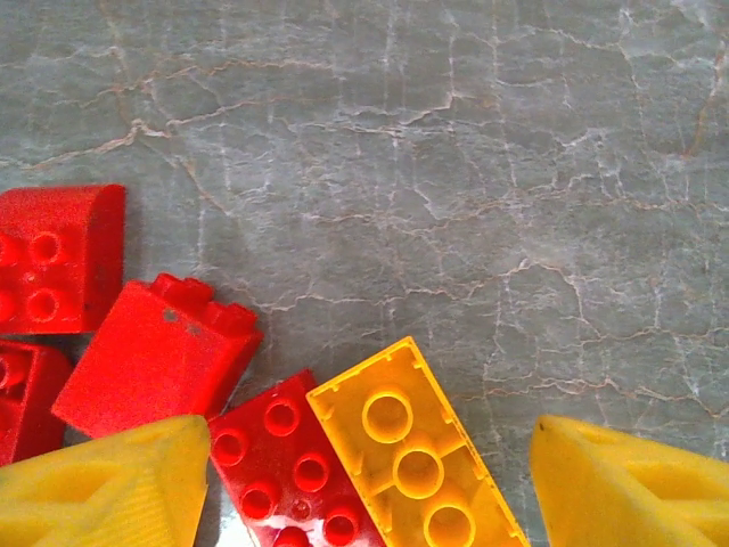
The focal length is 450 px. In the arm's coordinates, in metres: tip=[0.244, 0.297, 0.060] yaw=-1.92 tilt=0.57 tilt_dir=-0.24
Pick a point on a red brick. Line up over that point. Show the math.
Red brick: at (285, 473)
Going straight down, the gripper lands at: (377, 413)
Gap right in the picture ~ -0.024 m
Gap up in the picture ~ -0.016 m
Picture right, in the arm's axes = (cos(yaw), sin(yaw)) = (cos(-1.92), sin(-1.92)) = (-0.342, -0.940)
Picture up, in the arm's axes = (-sin(yaw), cos(yaw)) = (0.940, -0.342)
Move = gap right * picture right + gap up * picture up = -0.024 * (-0.342, -0.940) + (-0.016) * (0.940, -0.342) = (-0.007, 0.028) m
Target = tip + move = (0.244, 0.297) + (-0.007, 0.028) = (0.237, 0.325) m
Distance to move = sqrt((-0.007)**2 + 0.028**2) = 0.029 m
Lined up already (within 0.02 m)? 0.029 >= 0.02, so no
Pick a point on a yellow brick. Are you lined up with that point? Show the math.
Yellow brick: at (416, 456)
Going straight down, the gripper lands at: (377, 413)
Gap right in the picture ~ 0.010 m
Gap up in the picture ~ -0.011 m
Picture right, in the arm's axes = (cos(yaw), sin(yaw)) = (cos(-1.92), sin(-1.92)) = (-0.342, -0.940)
Picture up, in the arm's axes = (-sin(yaw), cos(yaw)) = (0.940, -0.342)
Move = gap right * picture right + gap up * picture up = 0.010 * (-0.342, -0.940) + (-0.011) * (0.940, -0.342) = (-0.014, -0.006) m
Target = tip + move = (0.244, 0.297) + (-0.014, -0.006) = (0.230, 0.291) m
Distance to move = sqrt((-0.014)**2 + (-0.006)**2) = 0.015 m
Lined up (within 0.02 m)? 0.015 < 0.02, so yes
